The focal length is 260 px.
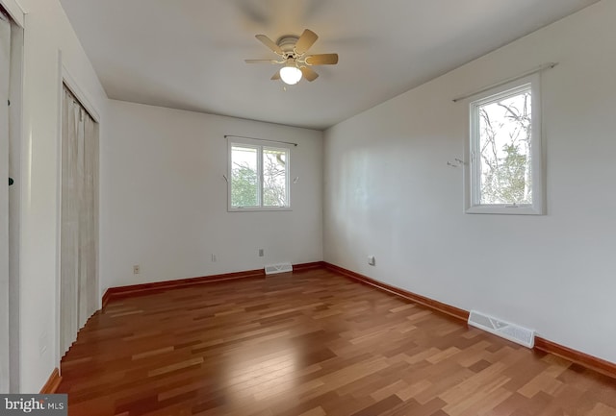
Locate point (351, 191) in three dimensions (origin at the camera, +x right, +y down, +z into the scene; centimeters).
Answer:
(75, -28, 440)

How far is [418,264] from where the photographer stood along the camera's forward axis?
322 cm

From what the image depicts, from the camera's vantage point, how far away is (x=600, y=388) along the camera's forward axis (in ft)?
5.47

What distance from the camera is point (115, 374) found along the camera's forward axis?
1.80m

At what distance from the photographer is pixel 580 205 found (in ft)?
6.41

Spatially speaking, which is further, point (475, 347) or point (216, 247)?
point (216, 247)

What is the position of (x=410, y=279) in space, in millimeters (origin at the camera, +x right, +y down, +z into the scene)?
(1328, 923, 3312)

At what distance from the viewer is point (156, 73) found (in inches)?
111

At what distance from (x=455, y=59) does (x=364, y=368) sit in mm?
2981

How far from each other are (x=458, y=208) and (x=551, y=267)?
35.8 inches

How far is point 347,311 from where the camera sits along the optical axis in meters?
2.90

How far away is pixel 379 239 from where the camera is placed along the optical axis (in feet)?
12.5

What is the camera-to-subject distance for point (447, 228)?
2891mm

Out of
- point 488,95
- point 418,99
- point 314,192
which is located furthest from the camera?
point 314,192

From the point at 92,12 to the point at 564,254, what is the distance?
4.11 meters

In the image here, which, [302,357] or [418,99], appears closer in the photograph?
[302,357]

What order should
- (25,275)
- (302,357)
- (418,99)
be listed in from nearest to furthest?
1. (25,275)
2. (302,357)
3. (418,99)

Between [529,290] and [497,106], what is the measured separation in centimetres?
175

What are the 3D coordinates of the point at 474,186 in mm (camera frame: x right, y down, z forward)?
(1737, -220, 2658)

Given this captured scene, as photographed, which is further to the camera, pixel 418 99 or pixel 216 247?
pixel 216 247

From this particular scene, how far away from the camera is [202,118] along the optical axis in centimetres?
406

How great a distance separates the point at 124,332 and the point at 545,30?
4560 millimetres

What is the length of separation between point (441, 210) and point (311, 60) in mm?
2131
